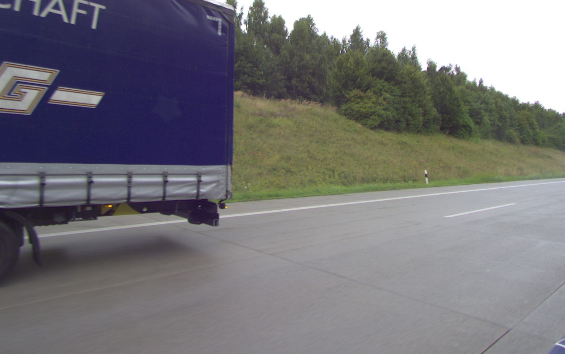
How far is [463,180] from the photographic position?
29.4 metres

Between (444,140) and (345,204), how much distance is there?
131 ft

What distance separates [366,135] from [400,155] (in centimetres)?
394

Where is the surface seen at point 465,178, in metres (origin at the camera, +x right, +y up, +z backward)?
(14.92, -0.13, -30.61)

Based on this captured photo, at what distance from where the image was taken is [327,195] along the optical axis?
16425mm

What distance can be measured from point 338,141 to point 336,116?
27.4 ft

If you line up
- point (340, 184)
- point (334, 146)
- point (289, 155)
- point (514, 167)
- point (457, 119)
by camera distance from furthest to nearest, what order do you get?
1. point (457, 119)
2. point (514, 167)
3. point (334, 146)
4. point (289, 155)
5. point (340, 184)

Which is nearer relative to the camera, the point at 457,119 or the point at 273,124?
the point at 273,124

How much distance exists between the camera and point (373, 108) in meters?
40.0

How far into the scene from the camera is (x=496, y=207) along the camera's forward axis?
12.5 m

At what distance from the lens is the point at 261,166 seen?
2140cm

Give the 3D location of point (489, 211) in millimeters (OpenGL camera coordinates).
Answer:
(6350, -1000, -11556)

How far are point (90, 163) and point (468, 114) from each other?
61.5 meters

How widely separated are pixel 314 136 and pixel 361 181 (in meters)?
7.08

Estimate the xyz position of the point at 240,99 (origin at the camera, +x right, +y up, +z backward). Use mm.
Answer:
(-3598, 6349, -30981)

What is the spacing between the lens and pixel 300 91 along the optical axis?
51.3m

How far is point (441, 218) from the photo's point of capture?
10.0 meters

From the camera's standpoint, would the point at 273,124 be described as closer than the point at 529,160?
Yes

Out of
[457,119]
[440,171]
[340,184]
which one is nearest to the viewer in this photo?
[340,184]

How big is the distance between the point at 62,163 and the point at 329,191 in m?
14.1

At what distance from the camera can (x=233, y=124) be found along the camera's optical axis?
26.5 meters

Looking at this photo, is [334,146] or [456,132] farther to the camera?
[456,132]

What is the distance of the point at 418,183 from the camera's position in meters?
23.8
